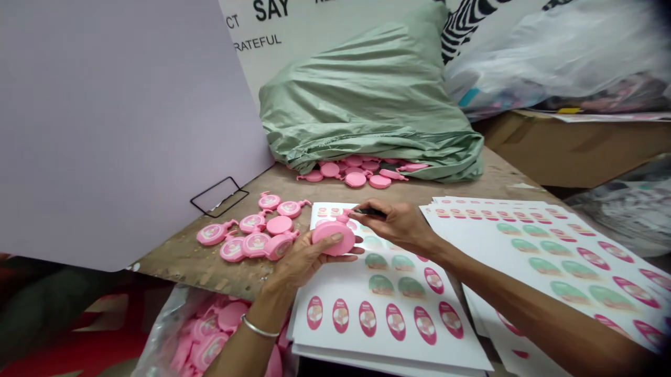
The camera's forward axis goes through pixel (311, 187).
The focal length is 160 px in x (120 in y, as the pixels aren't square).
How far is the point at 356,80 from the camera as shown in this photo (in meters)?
0.572

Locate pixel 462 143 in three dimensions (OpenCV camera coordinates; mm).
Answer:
(513, -197, 553)

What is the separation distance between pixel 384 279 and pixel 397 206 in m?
0.199

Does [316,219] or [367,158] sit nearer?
[316,219]

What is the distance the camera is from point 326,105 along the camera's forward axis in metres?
0.603

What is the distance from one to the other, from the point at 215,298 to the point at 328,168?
2.011ft

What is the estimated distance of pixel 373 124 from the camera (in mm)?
560

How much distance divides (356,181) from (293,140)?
28.7 centimetres

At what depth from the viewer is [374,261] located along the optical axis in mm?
318

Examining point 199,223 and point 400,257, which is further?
point 199,223

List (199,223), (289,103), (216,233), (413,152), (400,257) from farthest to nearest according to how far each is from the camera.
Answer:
(289,103)
(413,152)
(199,223)
(216,233)
(400,257)

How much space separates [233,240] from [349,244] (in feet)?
0.944

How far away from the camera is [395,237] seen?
0.210 metres

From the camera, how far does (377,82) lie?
1.845ft

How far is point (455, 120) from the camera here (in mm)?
587

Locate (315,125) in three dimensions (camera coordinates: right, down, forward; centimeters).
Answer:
(1.4, -28.7, 56.9)

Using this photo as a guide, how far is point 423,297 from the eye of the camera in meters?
0.263

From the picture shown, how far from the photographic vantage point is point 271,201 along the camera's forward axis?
489 mm

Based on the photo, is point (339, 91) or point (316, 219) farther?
point (339, 91)

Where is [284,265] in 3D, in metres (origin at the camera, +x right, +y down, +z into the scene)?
(-0.038, 0.144, 0.225)

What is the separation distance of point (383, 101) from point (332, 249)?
664mm

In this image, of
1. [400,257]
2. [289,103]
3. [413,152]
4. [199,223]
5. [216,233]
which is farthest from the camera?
[289,103]

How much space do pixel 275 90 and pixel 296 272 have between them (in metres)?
0.757
